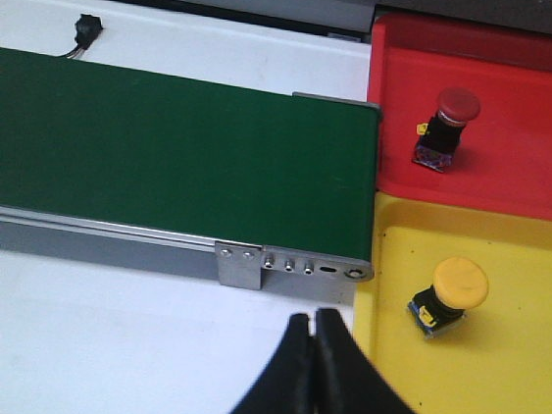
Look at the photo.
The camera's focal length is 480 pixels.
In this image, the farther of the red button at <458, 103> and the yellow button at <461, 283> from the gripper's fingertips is the red button.
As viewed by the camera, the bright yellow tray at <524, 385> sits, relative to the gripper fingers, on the right.
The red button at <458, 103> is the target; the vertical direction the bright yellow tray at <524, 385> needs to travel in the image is up.
